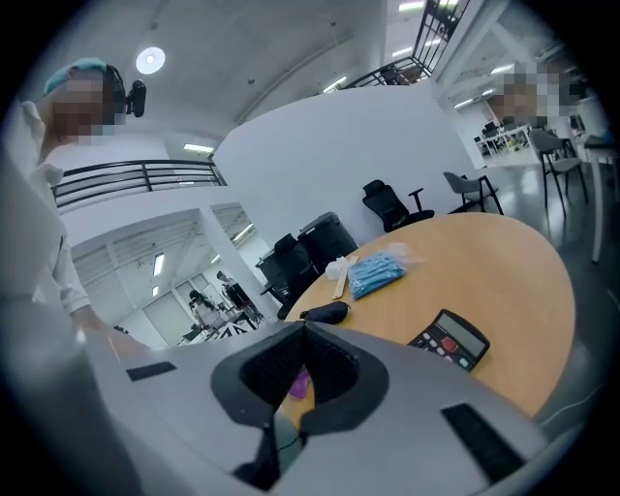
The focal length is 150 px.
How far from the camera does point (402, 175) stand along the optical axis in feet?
5.721

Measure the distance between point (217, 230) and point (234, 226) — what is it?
8.364 ft

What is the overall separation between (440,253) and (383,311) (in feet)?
0.949

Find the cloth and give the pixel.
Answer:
(300, 385)

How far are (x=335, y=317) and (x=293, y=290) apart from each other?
138.6 cm

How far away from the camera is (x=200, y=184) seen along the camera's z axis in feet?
7.752

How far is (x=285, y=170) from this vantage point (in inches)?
87.33

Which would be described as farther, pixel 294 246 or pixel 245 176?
pixel 245 176

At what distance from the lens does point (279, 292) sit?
213.0 cm

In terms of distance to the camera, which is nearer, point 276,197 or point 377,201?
point 377,201

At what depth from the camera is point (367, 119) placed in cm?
160.7

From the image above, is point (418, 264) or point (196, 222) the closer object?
point (418, 264)

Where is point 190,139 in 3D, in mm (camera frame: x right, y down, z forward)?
(-3428, -3249, 2971)

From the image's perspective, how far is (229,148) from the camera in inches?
93.08

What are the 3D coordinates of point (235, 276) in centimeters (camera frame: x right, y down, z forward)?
(-113.9, 43.9, 218.5)

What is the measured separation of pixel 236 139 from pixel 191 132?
5.565 feet

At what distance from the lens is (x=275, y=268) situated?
6.548 ft

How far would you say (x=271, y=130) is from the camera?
6.665 feet
